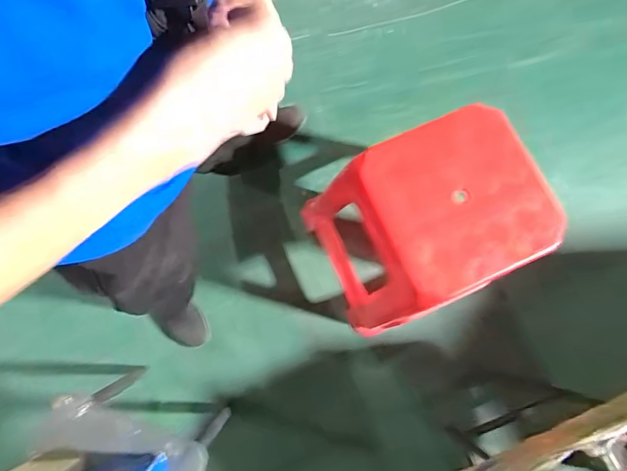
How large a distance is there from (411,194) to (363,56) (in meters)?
0.714

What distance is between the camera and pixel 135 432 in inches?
42.50

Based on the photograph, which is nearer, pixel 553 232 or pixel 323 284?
pixel 553 232

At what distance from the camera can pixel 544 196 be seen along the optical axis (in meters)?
0.793

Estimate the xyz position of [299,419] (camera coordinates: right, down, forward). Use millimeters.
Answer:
(-36, 465, 1150)

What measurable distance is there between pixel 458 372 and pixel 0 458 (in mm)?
1218

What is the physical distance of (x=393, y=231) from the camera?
2.549 feet

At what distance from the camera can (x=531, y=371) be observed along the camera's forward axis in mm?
1197

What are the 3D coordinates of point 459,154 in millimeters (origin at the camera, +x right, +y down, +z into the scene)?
(268, -151, 830)

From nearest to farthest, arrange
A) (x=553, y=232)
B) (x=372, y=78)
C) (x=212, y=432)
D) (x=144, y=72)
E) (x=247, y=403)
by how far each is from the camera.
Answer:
(x=144, y=72)
(x=553, y=232)
(x=212, y=432)
(x=247, y=403)
(x=372, y=78)

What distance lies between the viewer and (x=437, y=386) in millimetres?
1220

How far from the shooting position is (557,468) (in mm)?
732

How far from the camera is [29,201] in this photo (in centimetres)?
23.3

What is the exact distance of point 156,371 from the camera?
3.785 feet

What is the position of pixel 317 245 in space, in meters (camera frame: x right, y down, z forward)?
(0.010, 0.025, 1.184)

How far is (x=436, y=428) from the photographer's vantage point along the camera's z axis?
117.1cm

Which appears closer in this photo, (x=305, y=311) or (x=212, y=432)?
(x=212, y=432)

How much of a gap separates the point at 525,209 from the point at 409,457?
695 mm

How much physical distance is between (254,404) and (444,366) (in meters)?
0.517

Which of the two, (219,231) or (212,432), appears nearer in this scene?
(212,432)

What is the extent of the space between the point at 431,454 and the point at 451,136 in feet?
2.551

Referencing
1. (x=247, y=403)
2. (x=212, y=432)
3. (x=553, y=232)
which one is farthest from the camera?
(x=247, y=403)

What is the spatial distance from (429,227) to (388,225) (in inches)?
2.79
